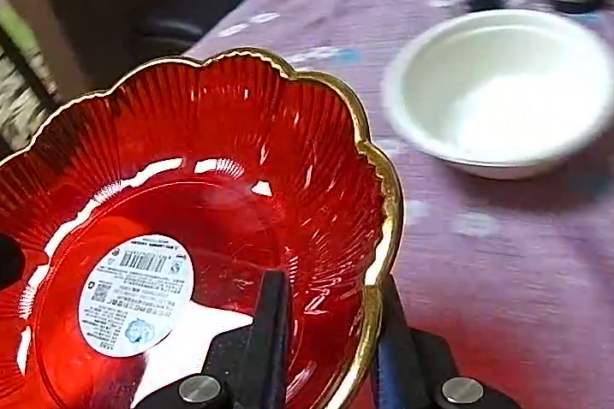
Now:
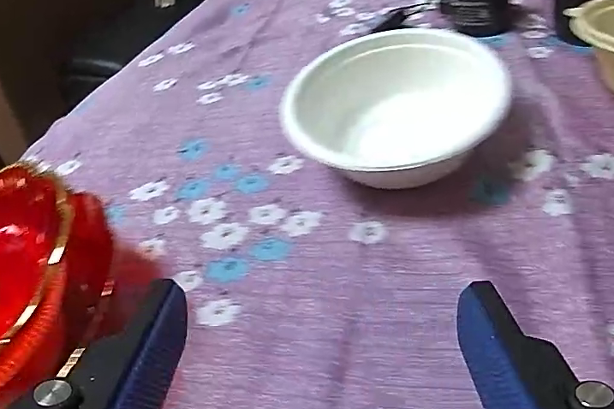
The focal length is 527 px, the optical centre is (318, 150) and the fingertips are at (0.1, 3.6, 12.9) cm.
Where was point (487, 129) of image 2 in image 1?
[600, 125]
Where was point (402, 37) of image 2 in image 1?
[503, 18]
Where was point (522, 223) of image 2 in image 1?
out of view
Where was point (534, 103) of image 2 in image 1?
out of view
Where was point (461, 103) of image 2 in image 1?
[568, 94]
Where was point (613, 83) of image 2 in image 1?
out of view
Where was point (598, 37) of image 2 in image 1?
out of view
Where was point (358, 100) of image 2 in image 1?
[461, 85]
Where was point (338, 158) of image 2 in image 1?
[445, 148]
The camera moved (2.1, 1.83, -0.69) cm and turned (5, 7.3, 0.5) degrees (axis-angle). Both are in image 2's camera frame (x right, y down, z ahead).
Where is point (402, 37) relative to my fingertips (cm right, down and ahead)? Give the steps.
Match in image 1: (503, 18)
Lens distortion: too large to triangulate
Depth by eye ~ 34.3 cm
Right of the camera ~ 5.6 cm
Down from the camera ~ -7.6 cm
Offset = (right, down, depth) - fingertips = (5.6, -7.6, 34.3) - (0.1, 3.6, 12.9) = (5.5, -11.2, 21.4) cm
Between the fingers? no
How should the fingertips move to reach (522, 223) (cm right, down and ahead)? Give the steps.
Match in image 1: out of view, so can't triangulate
Depth by eye ~ 24.9 cm
Right of the camera ~ 10.2 cm
Down from the camera ~ 3.7 cm
Offset = (right, down, depth) - fingertips = (10.2, 3.7, 24.9) - (0.1, 3.6, 12.9) = (10.1, 0.1, 12.0) cm
Between the fingers? no
